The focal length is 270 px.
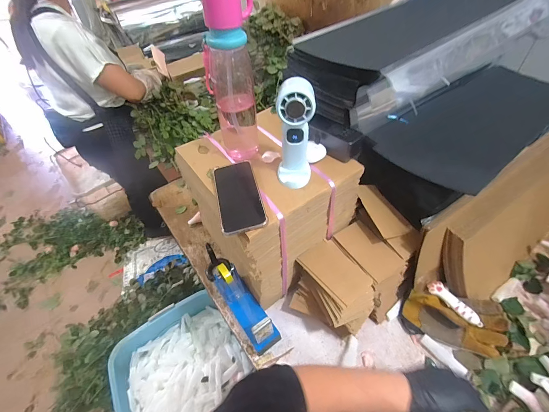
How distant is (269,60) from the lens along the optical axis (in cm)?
120.8

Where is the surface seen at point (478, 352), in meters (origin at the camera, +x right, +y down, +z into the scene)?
(0.422, 0.304, 0.554)

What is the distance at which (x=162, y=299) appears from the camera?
1506 millimetres

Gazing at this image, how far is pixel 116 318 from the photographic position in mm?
1593

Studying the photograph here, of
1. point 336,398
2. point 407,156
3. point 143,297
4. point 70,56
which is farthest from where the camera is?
point 143,297

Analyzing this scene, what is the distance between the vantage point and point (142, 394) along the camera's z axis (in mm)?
1008

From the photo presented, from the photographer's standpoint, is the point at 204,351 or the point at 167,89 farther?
the point at 167,89

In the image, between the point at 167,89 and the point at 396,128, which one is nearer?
the point at 396,128

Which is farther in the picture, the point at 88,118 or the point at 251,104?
the point at 88,118

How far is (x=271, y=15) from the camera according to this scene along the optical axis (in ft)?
4.30

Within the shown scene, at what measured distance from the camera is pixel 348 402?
1.154 ft

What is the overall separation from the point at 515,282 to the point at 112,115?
1.52 m

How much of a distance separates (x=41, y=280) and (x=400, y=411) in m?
2.41

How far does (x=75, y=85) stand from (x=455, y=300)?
143.4cm

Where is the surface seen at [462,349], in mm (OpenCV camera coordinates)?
(399, 305, 568)

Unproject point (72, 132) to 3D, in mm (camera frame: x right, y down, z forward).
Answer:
(-956, -349, 1270)

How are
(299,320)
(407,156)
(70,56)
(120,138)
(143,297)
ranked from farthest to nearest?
1. (143,297)
2. (120,138)
3. (70,56)
4. (407,156)
5. (299,320)

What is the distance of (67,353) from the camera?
147.5 cm

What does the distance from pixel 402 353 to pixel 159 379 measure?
2.947ft

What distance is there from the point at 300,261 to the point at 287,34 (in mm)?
1109

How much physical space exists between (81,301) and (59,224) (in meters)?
0.88

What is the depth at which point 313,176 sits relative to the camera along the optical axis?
524mm

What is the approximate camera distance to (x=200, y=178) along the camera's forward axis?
1.781ft
